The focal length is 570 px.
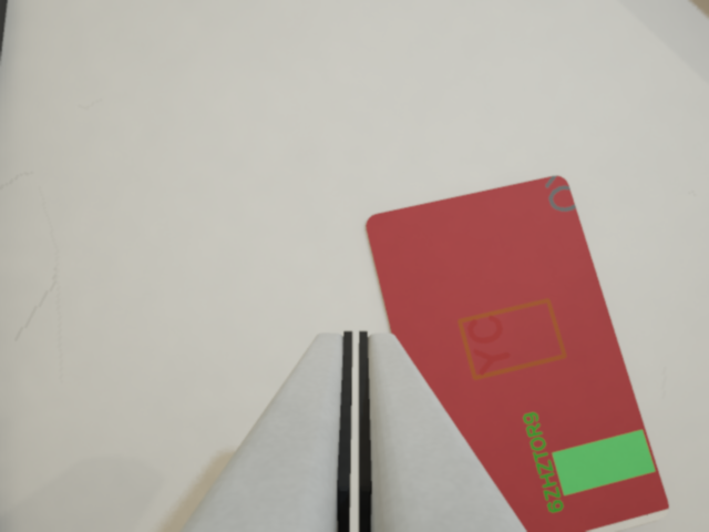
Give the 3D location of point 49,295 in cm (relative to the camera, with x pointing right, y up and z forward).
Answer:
(-7.3, -0.7, 13.6)

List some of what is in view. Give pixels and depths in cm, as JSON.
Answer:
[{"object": "card", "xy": [522, 351], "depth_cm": 13.8}]

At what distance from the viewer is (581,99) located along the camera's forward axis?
6.00 inches

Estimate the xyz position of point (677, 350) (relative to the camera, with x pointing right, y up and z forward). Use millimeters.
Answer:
(80, -21, 141)

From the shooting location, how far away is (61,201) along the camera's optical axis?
0.462ft

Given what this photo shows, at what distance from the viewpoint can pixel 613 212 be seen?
0.15 meters

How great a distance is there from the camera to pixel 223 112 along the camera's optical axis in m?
0.15

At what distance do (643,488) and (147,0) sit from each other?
17.5 cm

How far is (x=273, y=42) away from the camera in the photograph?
0.497 ft

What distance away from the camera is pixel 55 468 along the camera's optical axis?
0.13 meters

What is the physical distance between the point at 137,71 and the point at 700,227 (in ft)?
0.50

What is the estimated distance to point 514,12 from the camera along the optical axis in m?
0.16

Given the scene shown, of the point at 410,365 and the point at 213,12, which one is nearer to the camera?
the point at 410,365

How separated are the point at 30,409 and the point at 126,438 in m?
0.02

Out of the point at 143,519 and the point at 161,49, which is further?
the point at 161,49

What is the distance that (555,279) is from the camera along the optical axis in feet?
0.47

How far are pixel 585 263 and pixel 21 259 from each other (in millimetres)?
139

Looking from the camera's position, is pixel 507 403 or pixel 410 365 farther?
pixel 507 403
